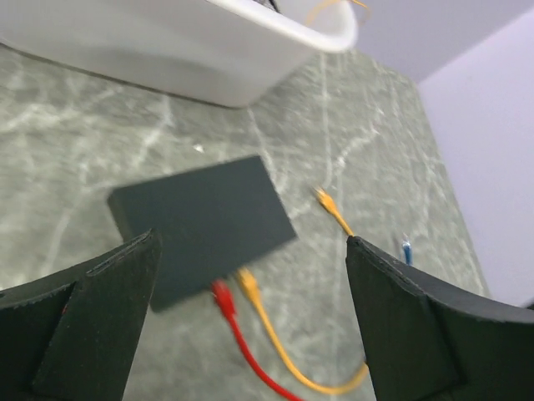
If a second camera were placed far out along the first camera's view direction, facing back at it, which object would it see as more distant, the flat matte-black network switch located at [204, 221] or the loose orange plug located at [324, 199]? The flat matte-black network switch
If the loose orange plug located at [324, 199] is dragged toward the flat matte-black network switch located at [204, 221], which side of the loose orange plug located at [324, 199] trails, left or right? Right
Which of the gripper's sides, left or right, faces away from the loose orange plug located at [324, 199] from the wrist camera's view? Left
